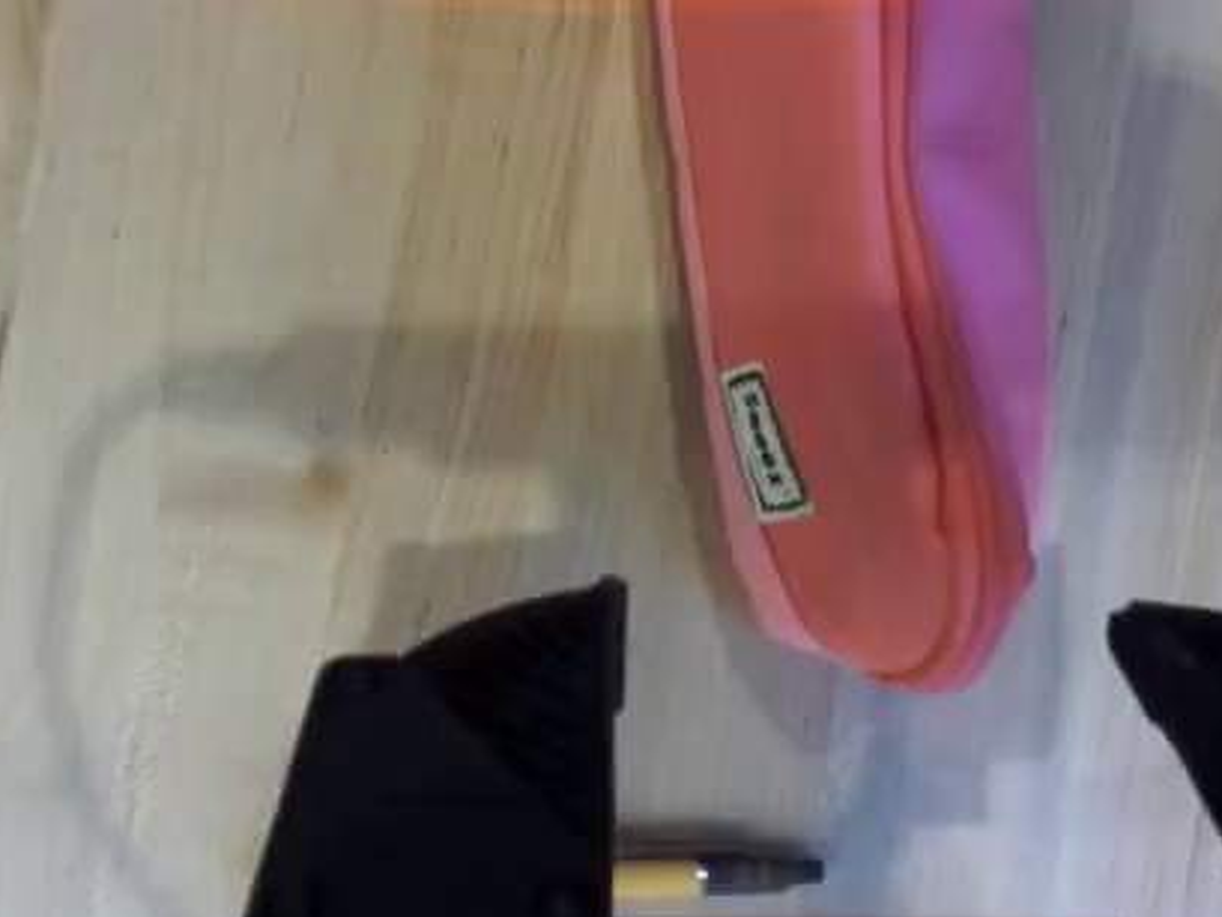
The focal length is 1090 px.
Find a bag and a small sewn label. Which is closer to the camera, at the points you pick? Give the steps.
Bag: pixel (847, 103), depth ≈ 20.2 cm
Small sewn label: pixel (772, 476), depth ≈ 23.4 cm
Depths: 20.2 < 23.4
Answer: bag
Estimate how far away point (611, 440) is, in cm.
28.9
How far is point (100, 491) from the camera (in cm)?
27.4
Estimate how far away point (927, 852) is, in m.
0.301
